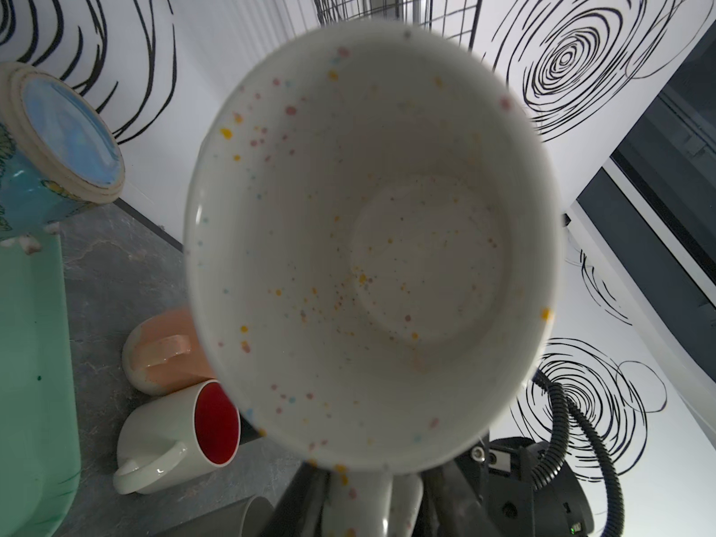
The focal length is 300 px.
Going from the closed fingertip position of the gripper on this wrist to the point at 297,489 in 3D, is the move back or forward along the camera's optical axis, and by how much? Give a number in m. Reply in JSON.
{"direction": "back", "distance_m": 0.020}

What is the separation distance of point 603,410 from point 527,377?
925mm

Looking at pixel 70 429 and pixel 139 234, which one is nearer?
pixel 70 429

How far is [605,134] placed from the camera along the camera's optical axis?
618 millimetres

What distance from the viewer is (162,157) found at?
1.403ft

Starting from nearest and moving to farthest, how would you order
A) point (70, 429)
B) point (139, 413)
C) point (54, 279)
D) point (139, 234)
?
1. point (70, 429)
2. point (54, 279)
3. point (139, 413)
4. point (139, 234)

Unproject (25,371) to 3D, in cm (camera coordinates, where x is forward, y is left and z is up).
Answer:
(25.0, 25.6, -7.5)

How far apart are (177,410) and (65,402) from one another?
0.081m

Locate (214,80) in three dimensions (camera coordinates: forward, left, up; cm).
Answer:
(37.2, 16.8, 20.8)

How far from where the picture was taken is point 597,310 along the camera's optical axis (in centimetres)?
80.8

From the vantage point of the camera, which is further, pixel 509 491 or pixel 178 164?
pixel 178 164

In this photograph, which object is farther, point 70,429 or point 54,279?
point 54,279

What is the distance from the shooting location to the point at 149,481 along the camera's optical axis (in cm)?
26.0

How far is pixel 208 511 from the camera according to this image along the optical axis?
2.65 inches

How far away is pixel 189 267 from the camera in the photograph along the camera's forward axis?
0.079m

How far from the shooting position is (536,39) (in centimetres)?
41.4

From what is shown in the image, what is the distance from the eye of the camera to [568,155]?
0.645m

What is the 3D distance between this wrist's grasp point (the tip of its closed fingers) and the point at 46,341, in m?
0.316

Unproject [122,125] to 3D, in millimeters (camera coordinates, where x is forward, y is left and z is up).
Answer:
(381, 278, 160)

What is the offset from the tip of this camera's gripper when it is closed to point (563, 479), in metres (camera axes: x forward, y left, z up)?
(0.097, -0.132, -0.080)

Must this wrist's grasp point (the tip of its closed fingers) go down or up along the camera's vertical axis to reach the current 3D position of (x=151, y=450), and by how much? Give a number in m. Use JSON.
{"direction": "down", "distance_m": 0.104}

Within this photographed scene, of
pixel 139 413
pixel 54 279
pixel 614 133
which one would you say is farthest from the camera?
pixel 614 133

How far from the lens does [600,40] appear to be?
437 mm

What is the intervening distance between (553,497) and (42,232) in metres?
0.406

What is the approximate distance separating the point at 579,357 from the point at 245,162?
0.962 meters

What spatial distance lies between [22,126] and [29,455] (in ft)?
0.708
